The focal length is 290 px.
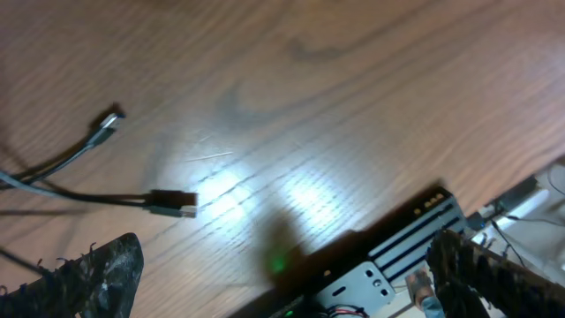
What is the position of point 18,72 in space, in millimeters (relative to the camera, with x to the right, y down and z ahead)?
(-184, -60, 200)

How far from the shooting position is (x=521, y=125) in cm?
28.3

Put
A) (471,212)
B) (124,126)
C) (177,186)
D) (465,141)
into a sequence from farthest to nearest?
(471,212) > (465,141) > (177,186) > (124,126)

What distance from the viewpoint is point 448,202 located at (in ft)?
0.923

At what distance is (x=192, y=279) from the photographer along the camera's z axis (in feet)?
0.935

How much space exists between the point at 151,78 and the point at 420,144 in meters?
0.242

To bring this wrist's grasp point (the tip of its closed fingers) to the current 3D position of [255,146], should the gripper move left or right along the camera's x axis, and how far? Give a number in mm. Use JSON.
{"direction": "left", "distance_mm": 21}

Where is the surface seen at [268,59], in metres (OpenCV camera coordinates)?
(-0.009, -0.077, 0.224)

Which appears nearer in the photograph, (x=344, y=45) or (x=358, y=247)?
(x=344, y=45)

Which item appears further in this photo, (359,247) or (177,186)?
(359,247)

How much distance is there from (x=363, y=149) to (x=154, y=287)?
0.796ft

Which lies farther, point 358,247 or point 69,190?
point 358,247

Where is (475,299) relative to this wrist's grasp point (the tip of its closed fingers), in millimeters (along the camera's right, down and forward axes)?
(54, 4, -17)

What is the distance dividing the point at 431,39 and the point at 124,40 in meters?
0.241

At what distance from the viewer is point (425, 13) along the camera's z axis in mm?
230

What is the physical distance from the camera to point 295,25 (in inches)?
8.58

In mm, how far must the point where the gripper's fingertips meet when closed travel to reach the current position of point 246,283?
227

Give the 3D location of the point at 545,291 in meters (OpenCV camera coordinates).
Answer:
(0.058, 0.029, 0.062)

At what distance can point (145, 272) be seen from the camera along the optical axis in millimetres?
273

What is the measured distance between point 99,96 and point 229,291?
0.720 ft

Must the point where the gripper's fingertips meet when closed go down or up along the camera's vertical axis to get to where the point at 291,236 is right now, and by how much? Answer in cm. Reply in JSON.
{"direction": "down", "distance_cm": 4.3}

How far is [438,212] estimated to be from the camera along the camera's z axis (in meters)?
0.281

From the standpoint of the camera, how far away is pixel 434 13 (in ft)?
0.760

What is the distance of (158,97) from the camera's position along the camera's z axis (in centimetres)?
22.1

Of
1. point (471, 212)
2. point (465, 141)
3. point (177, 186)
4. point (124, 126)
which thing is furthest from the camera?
point (471, 212)

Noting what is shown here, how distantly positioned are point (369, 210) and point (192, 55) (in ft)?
0.711

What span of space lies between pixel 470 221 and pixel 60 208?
404 mm
